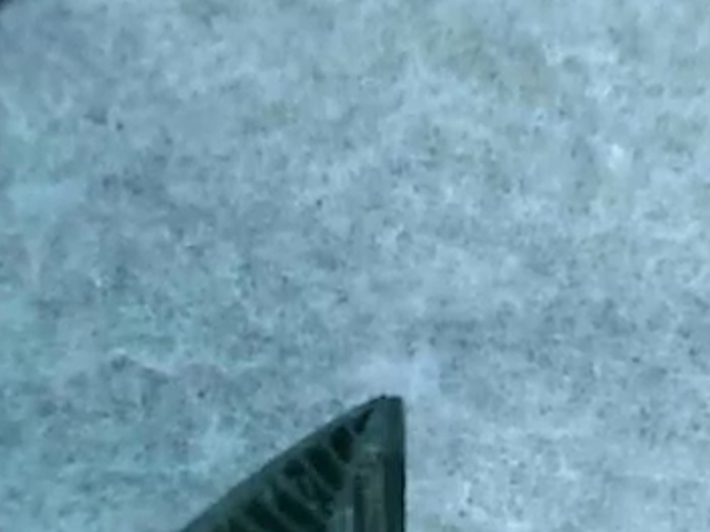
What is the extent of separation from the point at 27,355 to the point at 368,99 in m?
0.06

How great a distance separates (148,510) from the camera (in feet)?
0.45

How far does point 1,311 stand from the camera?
0.14m

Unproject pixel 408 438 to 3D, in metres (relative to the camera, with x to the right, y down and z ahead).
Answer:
(0.008, 0.026, 0.137)

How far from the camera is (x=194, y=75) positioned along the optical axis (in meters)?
0.14

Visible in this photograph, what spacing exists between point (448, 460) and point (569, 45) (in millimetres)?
68

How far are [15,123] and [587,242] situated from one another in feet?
0.29

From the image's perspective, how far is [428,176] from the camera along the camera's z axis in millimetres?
140

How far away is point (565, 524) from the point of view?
0.14 m

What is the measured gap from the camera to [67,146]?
0.14 metres

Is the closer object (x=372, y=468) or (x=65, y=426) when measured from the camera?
(x=372, y=468)

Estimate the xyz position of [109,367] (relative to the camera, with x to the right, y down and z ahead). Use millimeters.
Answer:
(-36, 15, 140)

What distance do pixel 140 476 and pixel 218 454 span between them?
1.1 centimetres

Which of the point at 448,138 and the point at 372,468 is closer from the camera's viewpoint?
the point at 372,468

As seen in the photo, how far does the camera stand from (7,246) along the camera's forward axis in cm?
14.3

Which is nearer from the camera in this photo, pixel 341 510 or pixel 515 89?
pixel 341 510

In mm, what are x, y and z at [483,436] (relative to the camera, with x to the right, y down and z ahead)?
(19, 26, 137)

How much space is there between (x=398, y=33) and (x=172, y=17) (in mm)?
34

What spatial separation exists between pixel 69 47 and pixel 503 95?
0.07 m

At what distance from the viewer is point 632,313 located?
0.14 metres

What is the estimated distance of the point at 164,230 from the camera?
14.2 centimetres
